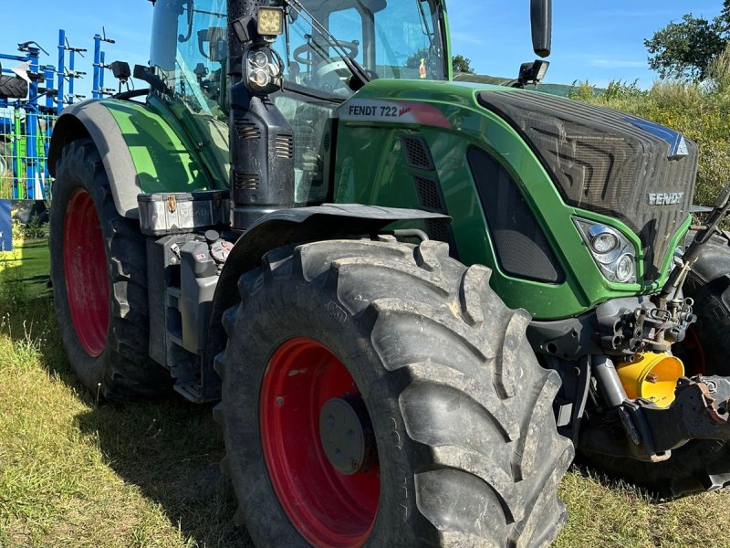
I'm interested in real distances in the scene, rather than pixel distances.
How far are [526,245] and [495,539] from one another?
105 cm

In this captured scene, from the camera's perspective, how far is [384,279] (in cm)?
208

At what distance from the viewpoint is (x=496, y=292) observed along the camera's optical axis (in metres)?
2.56

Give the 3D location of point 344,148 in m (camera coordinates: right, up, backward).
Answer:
(-0.09, 0.57, -3.10)

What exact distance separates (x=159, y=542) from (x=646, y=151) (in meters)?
2.37

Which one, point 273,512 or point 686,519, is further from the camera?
point 686,519

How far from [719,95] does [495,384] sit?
33.5 feet

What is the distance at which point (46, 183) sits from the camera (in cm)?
970

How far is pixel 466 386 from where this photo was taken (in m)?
1.86

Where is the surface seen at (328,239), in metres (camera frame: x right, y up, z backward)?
(-0.13, 0.13, -2.56)

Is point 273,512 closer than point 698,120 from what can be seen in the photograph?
Yes

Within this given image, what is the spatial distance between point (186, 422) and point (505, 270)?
2.19 metres

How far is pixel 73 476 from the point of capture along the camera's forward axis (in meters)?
3.15

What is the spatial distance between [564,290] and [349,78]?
1.59 meters

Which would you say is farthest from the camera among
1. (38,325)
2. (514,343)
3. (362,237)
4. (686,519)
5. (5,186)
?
(5,186)

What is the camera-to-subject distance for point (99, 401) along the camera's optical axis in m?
4.02

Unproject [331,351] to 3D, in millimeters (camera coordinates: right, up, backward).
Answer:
(-107, -248, -2207)

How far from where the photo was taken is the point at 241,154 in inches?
116

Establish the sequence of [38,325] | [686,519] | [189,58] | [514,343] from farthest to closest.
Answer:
[38,325] → [189,58] → [686,519] → [514,343]

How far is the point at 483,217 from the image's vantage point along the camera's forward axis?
256cm

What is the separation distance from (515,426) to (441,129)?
126 cm

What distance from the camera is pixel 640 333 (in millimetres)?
2365

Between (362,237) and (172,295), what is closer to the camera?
(362,237)
